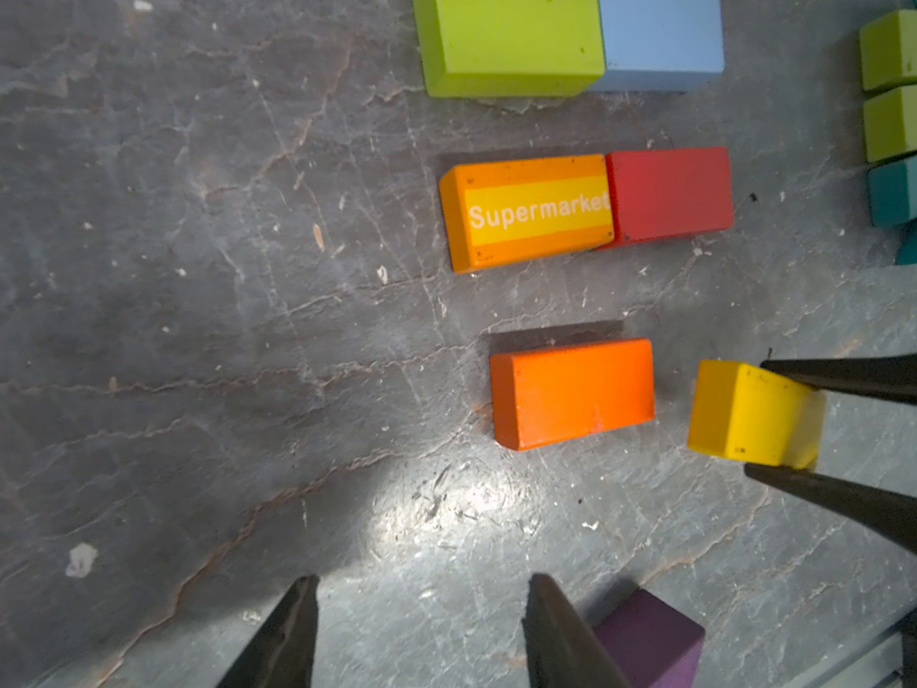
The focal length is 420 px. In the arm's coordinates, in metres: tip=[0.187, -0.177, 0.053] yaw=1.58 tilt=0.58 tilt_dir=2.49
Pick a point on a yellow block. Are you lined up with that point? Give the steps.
Yellow block: pixel (746, 411)
Where the gripper would land: (369, 533)
Error right in the picture ≈ 0.116 m
Error up in the picture ≈ 0.035 m
Picture right, in the arm's axes = (cos(yaw), sin(yaw)) = (cos(1.58), sin(1.58)) = (-0.009, 1.000)
Picture up, in the arm's axes = (-sin(yaw), cos(yaw)) = (-1.000, -0.009)
Move = error right × picture right + error up × picture up = 0.116 × (-0.009, 1.000) + 0.035 × (-1.000, -0.009) = (-0.036, 0.116) m
Target = tip + move = (0.187, -0.177) + (-0.036, 0.116) = (0.151, -0.061) m
Length of the move = √((-0.036)² + 0.116²) = 0.121 m
Lined up (within 0.02 m)? 0.121 ≥ 0.02, so no
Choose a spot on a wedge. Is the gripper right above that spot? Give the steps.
Wedge: pixel (654, 650)
Where the gripper would land: (369, 533)
Error right in the picture ≈ 0.103 m
Error up in the picture ≈ -0.050 m
Picture right, in the arm's axes = (cos(yaw), sin(yaw)) = (cos(1.58), sin(1.58)) = (-0.009, 1.000)
Picture up, in the arm's axes = (-sin(yaw), cos(yaw)) = (-1.000, -0.009)
Move = error right × picture right + error up × picture up = 0.103 × (-0.009, 1.000) + (-0.050) × (-1.000, -0.009) = (0.049, 0.103) m
Target = tip + move = (0.187, -0.177) + (0.049, 0.103) = (0.236, -0.074) m
Length of the move = √(0.049² + 0.103²) = 0.114 m
Lined up (within 0.02 m)? 0.114 ≥ 0.02, so no
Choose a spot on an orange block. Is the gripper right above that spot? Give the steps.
Orange block: pixel (573, 393)
Where the gripper would land: (369, 533)
Error right in the picture ≈ 0.066 m
Error up in the picture ≈ 0.040 m
Picture right, in the arm's axes = (cos(yaw), sin(yaw)) = (cos(1.58), sin(1.58)) = (-0.009, 1.000)
Picture up, in the arm's axes = (-sin(yaw), cos(yaw)) = (-1.000, -0.009)
Move = error right × picture right + error up × picture up = 0.066 × (-0.009, 1.000) + 0.040 × (-1.000, -0.009) = (-0.041, 0.066) m
Target = tip + move = (0.187, -0.177) + (-0.041, 0.066) = (0.146, -0.111) m
Length of the move = √((-0.041)² + 0.066²) = 0.078 m
Lined up (within 0.02 m)? 0.078 ≥ 0.02, so no
